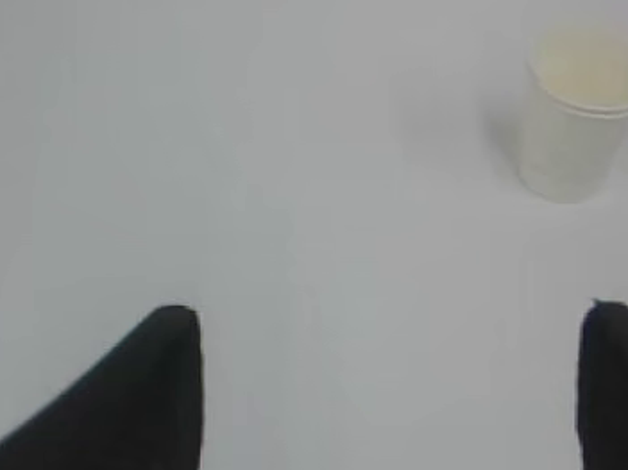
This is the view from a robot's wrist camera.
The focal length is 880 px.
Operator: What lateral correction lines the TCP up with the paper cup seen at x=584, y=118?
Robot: right: 11.0 centimetres
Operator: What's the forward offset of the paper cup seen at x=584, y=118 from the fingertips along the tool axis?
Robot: 35.4 centimetres
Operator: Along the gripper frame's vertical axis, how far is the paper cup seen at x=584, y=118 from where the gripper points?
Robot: down: 9.0 centimetres
